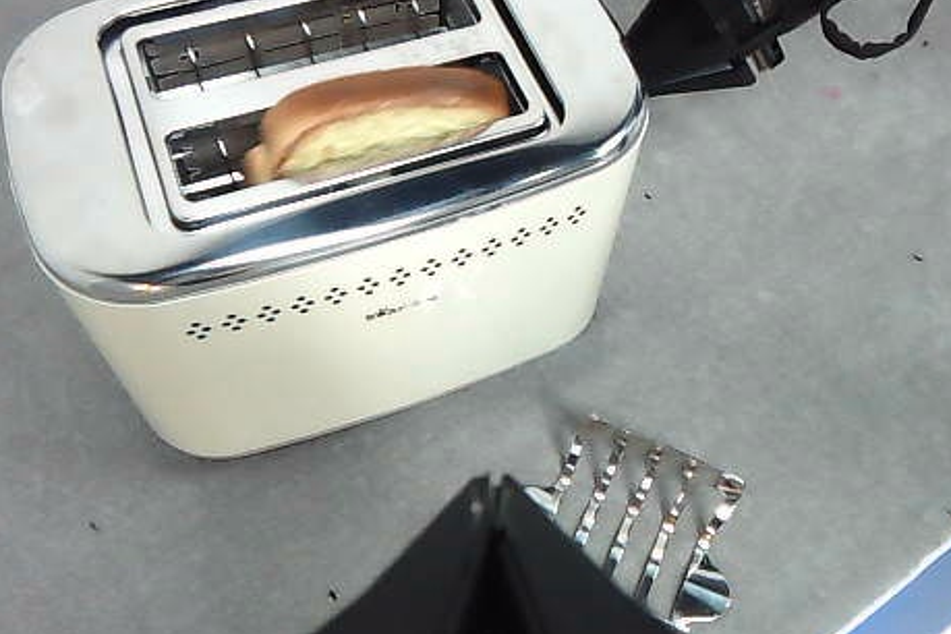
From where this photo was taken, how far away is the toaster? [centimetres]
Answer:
Approx. 36.0 centimeters.
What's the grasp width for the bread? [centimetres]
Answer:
Approx. 3.7 centimeters.
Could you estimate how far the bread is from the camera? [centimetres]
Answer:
Approx. 34.5 centimeters.
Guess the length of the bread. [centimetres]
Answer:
Approx. 10.0 centimeters.
